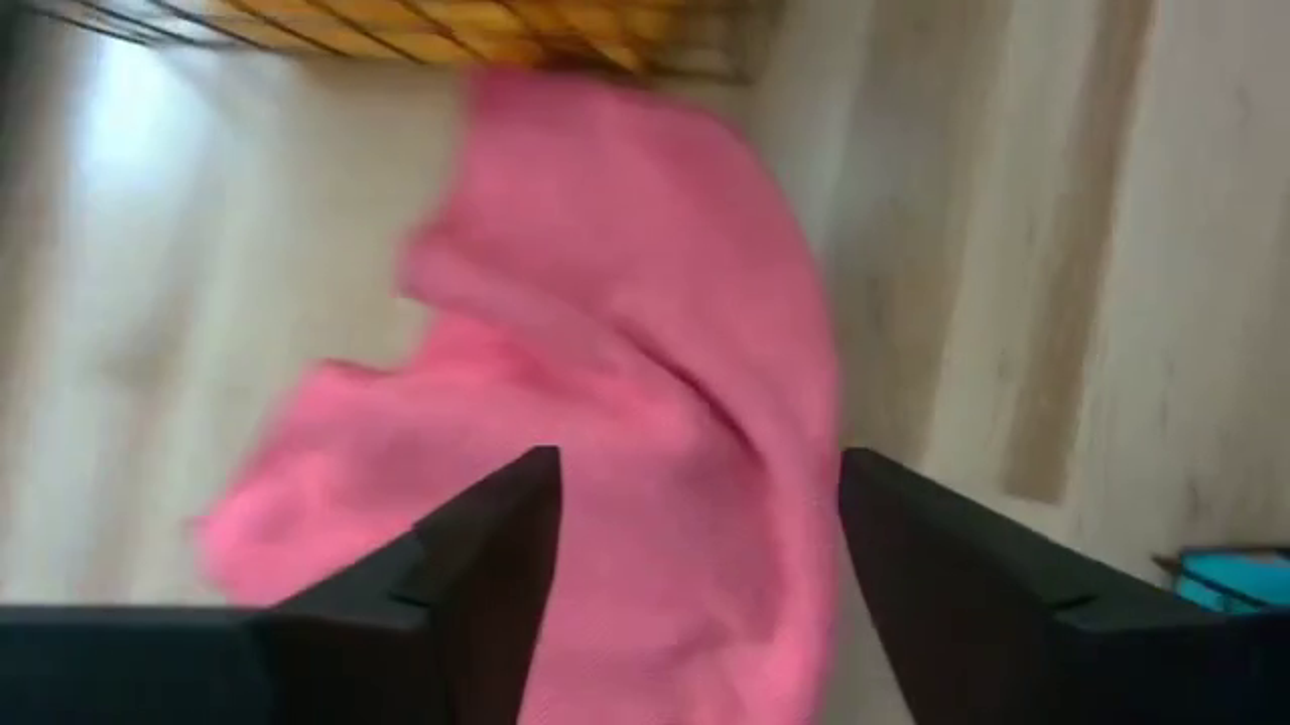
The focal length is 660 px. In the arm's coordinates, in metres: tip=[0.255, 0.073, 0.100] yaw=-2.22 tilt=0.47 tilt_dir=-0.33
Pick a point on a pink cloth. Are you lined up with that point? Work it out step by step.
Pink cloth: at (629, 345)
Spot straight below the gripper: (733, 457)
Error right in the picture ~ -0.033 m
Error up in the picture ~ 0.037 m
Picture right, in the arm's axes = (cos(yaw), sin(yaw)) = (cos(-2.22), sin(-2.22)) = (-0.605, -0.797)
Picture up, in the arm's axes = (-sin(yaw), cos(yaw)) = (0.797, -0.605)
Move = error right * picture right + error up * picture up = -0.033 * (-0.605, -0.797) + 0.037 * (0.797, -0.605) = (0.049, 0.004) m
Goal = tip + move = (0.255, 0.073) + (0.049, 0.004) = (0.304, 0.077) m
Distance to move = sqrt(0.049**2 + 0.004**2) = 0.049 m
Lined up (within 0.02 m)? 0.049 >= 0.02, so no
